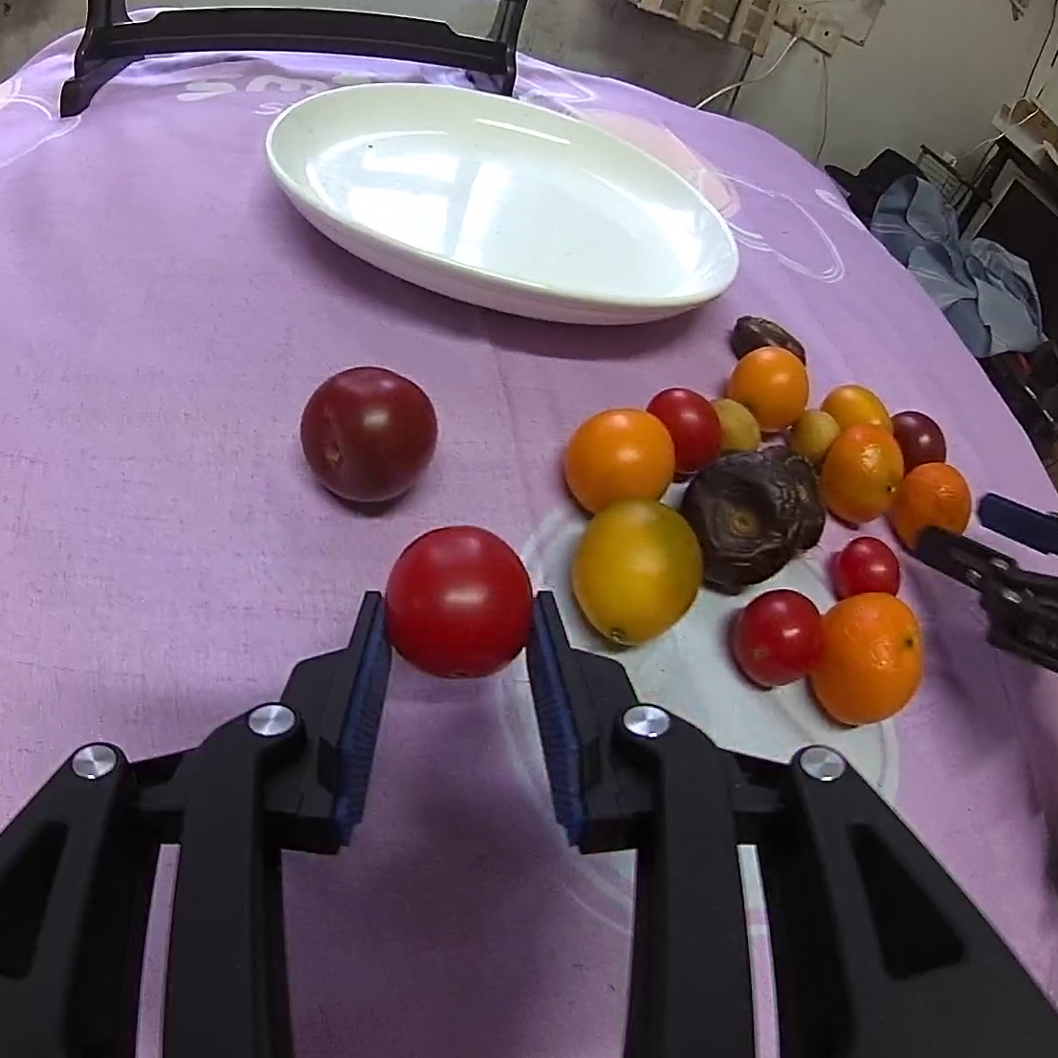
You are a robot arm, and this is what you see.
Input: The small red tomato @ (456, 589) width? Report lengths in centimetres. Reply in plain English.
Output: A gripper closing on the small red tomato @ (456, 589) needs an opening of about 3.0 centimetres.
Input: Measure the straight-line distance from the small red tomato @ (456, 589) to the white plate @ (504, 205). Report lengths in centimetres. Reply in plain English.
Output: The distance separating the small red tomato @ (456, 589) and the white plate @ (504, 205) is roughly 25.6 centimetres.
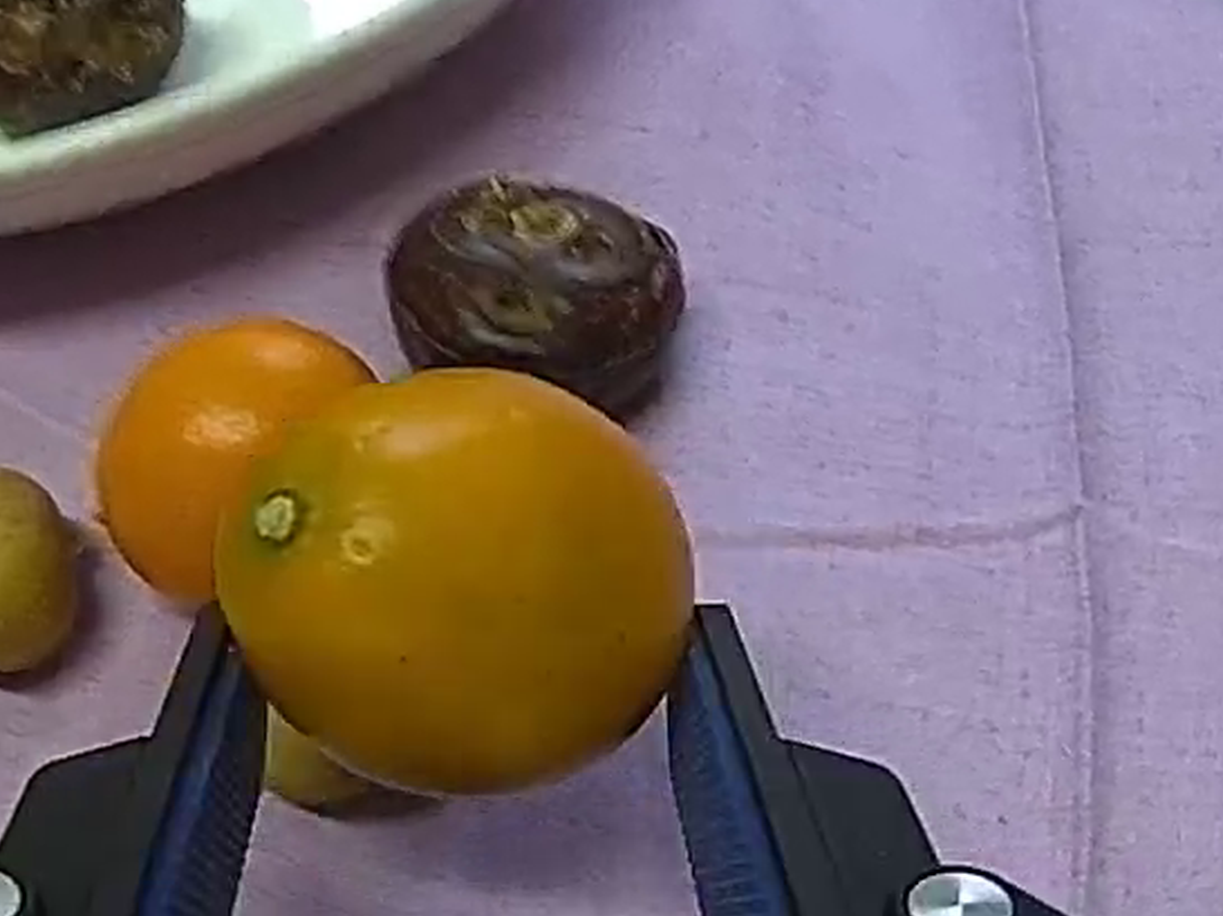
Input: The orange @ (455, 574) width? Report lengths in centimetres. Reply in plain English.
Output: A gripper closing on the orange @ (455, 574) needs an opening of about 3.8 centimetres.
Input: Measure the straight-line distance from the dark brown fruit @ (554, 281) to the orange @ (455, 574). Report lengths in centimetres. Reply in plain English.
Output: The distance separating the dark brown fruit @ (554, 281) and the orange @ (455, 574) is roughly 8.7 centimetres.
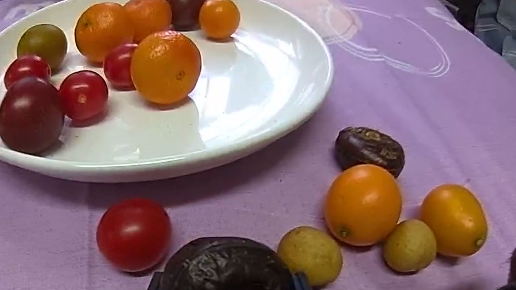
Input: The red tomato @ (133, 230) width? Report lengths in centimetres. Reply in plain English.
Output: A gripper closing on the red tomato @ (133, 230) needs an opening of about 3.0 centimetres.
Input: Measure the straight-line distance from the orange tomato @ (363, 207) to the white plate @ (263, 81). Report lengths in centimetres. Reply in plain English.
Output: The distance separating the orange tomato @ (363, 207) and the white plate @ (263, 81) is roughly 12.9 centimetres.
